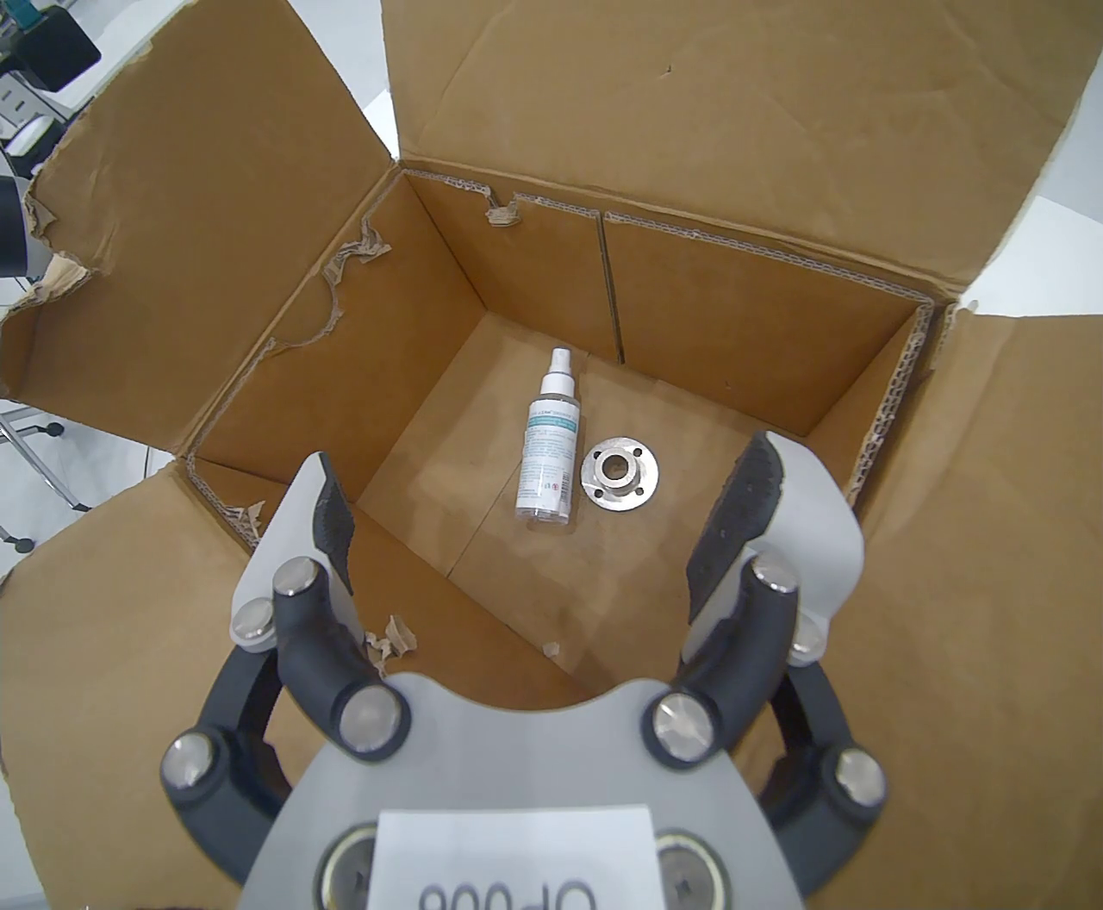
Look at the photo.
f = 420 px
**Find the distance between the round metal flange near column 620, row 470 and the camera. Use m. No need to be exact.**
0.31 m

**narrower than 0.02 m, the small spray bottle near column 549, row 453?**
no

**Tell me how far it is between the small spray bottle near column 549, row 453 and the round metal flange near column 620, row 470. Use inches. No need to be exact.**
2 in

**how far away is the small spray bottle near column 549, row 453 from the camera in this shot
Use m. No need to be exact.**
0.30 m

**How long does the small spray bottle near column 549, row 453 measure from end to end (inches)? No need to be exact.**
6 in

